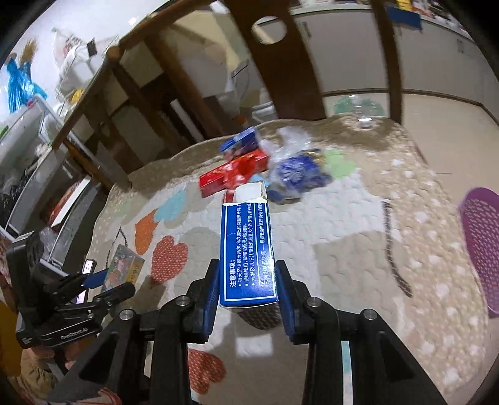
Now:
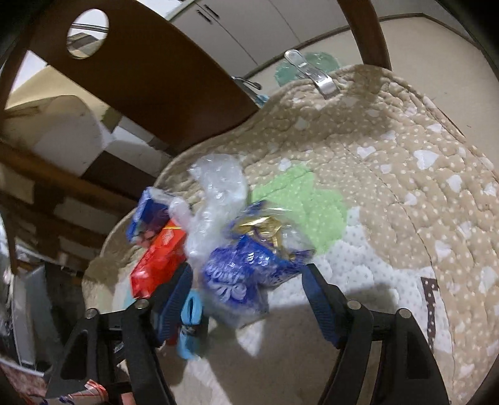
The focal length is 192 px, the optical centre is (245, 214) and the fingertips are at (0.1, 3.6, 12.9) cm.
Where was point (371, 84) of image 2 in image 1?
[387, 129]
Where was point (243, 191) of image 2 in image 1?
[307, 148]
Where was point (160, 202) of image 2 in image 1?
[256, 137]
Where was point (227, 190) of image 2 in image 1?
[299, 144]
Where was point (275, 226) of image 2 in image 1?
[322, 158]
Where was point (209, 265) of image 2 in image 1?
[285, 162]
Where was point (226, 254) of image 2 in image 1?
[297, 159]
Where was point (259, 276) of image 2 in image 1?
[310, 173]
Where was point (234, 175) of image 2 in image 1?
[305, 140]
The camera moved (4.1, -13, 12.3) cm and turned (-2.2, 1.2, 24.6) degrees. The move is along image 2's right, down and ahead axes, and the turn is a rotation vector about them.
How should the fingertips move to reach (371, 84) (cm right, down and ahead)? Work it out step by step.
In image 1: (387, 129)
Lens distortion: too large to triangulate
Depth by eye ≈ 11.9 cm
Right of the camera ≈ 11.9 cm
Down from the camera ≈ -12.3 cm
Offset = (right, down, depth) - fingertips = (11.9, -12.3, 11.9) - (0.1, 3.6, 12.9) = (11.8, -15.9, -1.0) cm
Would the fingertips close on that exact spot? no
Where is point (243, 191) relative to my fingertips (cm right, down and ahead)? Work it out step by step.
In image 1: (307, 148)
Lens distortion: too large to triangulate
Depth by eye ≈ 16.2 cm
Right of the camera = (x - centre x) * depth / focal length = (243 - 245) * 16.2 / 192 = -0.2 cm
Down from the camera = (y - centre y) * depth / focal length = (191 - 214) * 16.2 / 192 = -1.9 cm
Offset = (right, down, depth) - fingertips = (-0.2, -1.9, 16.2) - (0.1, 3.6, 12.9) = (-0.3, -5.5, 3.3) cm
Would the fingertips close on that exact spot? no
